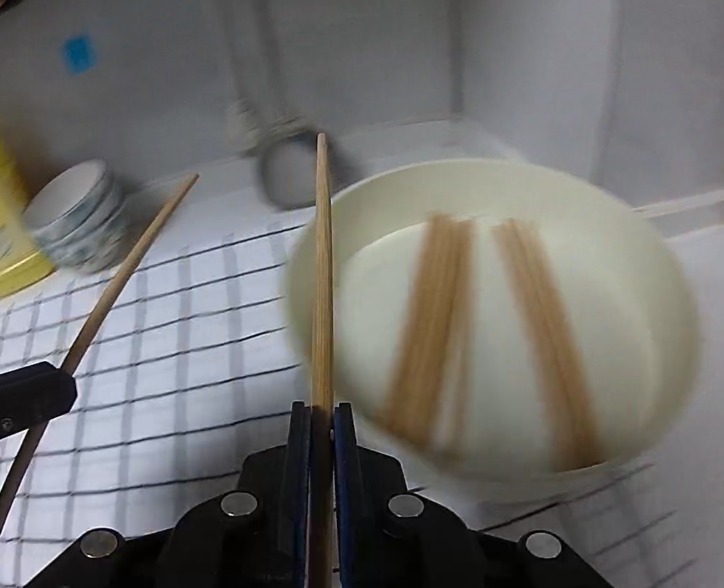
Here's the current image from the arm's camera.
<question>What depth does the camera see the spot at pixel (424, 465) at? Measure in metres. Number only.</question>
<answer>0.20</answer>
<question>Estimate how far from the lens the spot at pixel (682, 462) is. Measure in metres. Number only.</question>
<answer>0.24</answer>
<question>Which is closest to the camera between the spot at pixel (683, 250) and the spot at pixel (572, 514)?</question>
<answer>spot at pixel (572, 514)</answer>
<question>Could you tell me how far apart the spot at pixel (682, 462) and the spot at pixel (490, 294) really are? Measure in metres. Number only.</question>
<answer>0.20</answer>
<question>Has the spot at pixel (48, 286) got more than 0.26 metres of space between it and the camera?</question>
<answer>Yes</answer>
<question>For this image, determine the depth of the spot at pixel (490, 294). Measure in metres. Number only.</question>
<answer>0.34</answer>
<question>distance the spot at pixel (683, 250) and the spot at pixel (572, 514)
Measure in metres. Number only.</question>
<answer>0.34</answer>
<question>How far would I have to move to get from the spot at pixel (424, 465) to the spot at pixel (564, 68) in a straight line? Measure in metres. Number only.</question>
<answer>0.35</answer>
